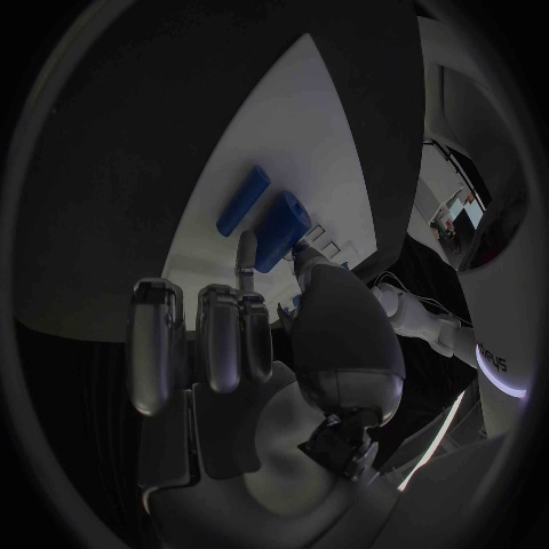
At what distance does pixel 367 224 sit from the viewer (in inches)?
8.66

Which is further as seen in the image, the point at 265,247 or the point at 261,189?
the point at 265,247

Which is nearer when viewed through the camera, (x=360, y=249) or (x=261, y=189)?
(x=261, y=189)

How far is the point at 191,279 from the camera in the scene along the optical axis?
174 mm

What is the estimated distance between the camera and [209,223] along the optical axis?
12.4cm

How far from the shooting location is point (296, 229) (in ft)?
0.377

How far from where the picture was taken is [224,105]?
0.066 metres

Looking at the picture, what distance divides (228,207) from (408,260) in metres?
1.534

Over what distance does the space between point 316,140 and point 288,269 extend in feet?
0.531

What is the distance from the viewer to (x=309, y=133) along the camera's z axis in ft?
0.297

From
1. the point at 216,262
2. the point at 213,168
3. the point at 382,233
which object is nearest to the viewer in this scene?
the point at 213,168

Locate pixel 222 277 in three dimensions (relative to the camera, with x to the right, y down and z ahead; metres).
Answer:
(-0.061, 0.004, 0.190)

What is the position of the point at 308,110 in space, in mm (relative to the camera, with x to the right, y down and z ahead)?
(25, -86, 78)

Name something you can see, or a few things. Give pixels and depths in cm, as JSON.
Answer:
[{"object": "short blue cylinder", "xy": [280, 229], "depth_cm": 11.8}]

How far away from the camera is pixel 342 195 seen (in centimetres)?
15.0

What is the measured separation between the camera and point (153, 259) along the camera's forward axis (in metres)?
0.130

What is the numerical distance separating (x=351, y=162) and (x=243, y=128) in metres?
0.103

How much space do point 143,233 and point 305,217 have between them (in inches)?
5.53
